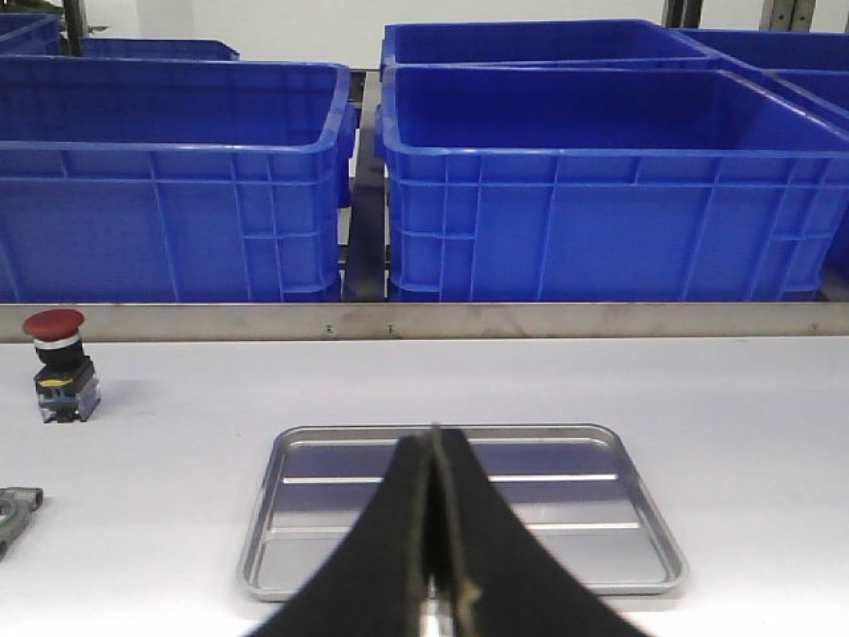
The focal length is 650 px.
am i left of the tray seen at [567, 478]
Yes
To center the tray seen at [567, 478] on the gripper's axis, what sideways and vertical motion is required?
9.0 centimeters right / 17.9 centimeters down
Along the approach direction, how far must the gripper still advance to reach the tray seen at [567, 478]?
25.0 centimeters
